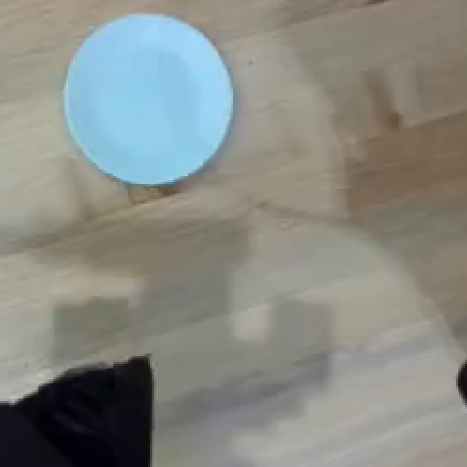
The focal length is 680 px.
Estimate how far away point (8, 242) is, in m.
0.472
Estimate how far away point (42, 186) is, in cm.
47.2
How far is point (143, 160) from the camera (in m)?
0.470
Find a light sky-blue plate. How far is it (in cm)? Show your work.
Location: (147, 75)
Endpoints: (64, 99), (231, 99)
Apparent size = 231 - 64 = 167 px
Real size: about 11.4 cm
Distance from the camera = focal length * real size / apparent size = 680 * 11.4 / 167 = 46.4 cm
